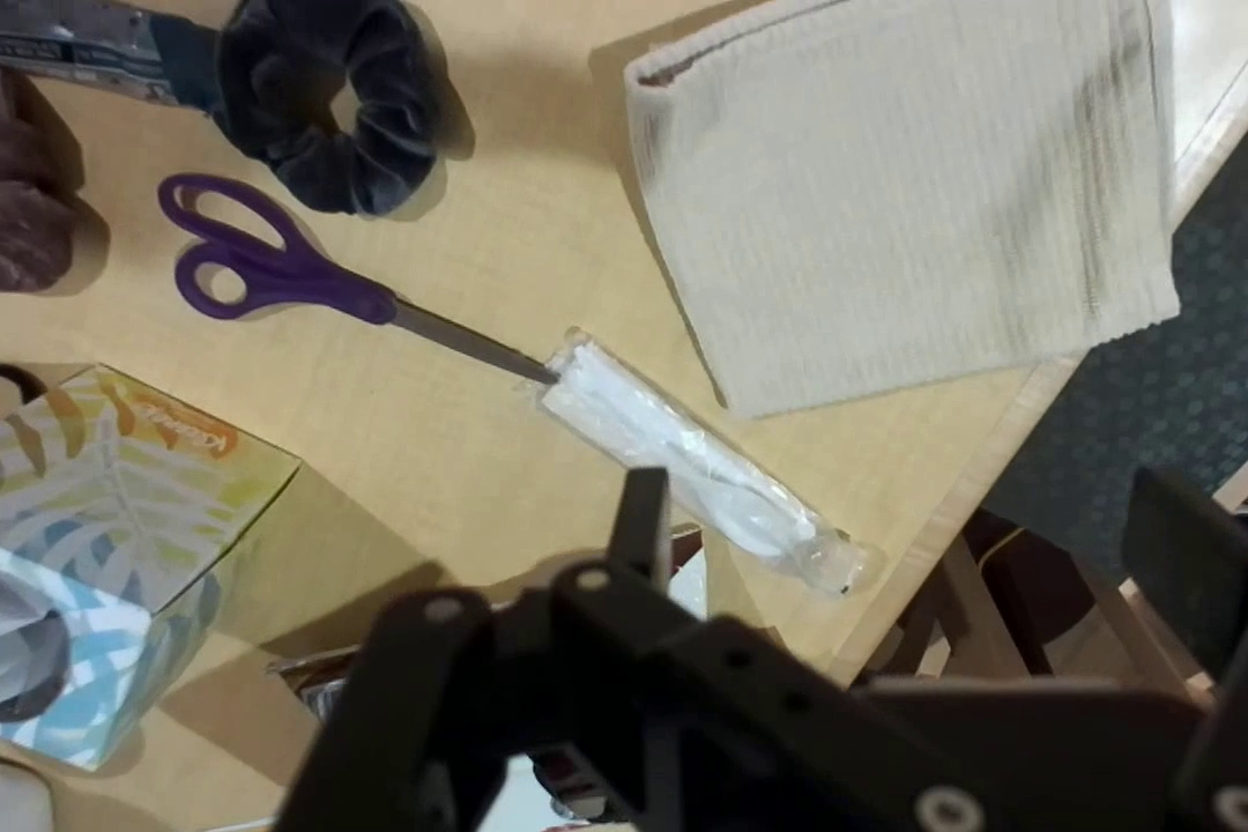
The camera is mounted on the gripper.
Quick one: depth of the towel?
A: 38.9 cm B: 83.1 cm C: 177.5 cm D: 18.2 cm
A
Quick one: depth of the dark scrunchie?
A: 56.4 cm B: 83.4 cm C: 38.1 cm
C
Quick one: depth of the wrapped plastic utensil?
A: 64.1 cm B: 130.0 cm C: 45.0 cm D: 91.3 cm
C
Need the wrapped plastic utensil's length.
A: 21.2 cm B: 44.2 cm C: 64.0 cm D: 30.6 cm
A
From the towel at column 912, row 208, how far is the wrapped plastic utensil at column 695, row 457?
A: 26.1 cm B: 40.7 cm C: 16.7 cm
C
